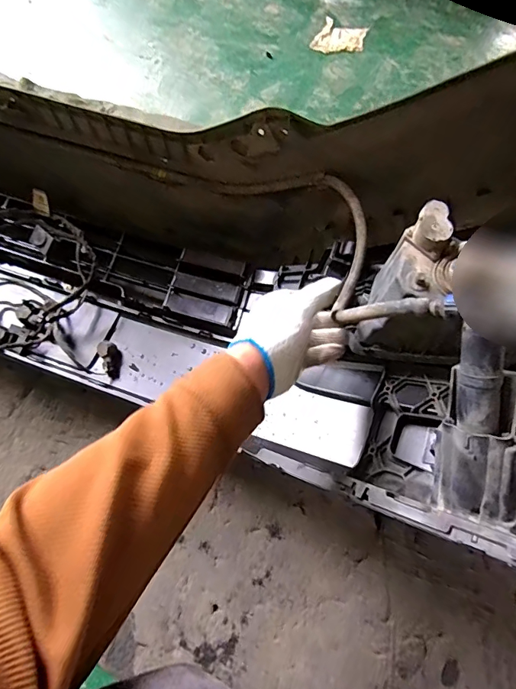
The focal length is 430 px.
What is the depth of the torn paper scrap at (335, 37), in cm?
111.4
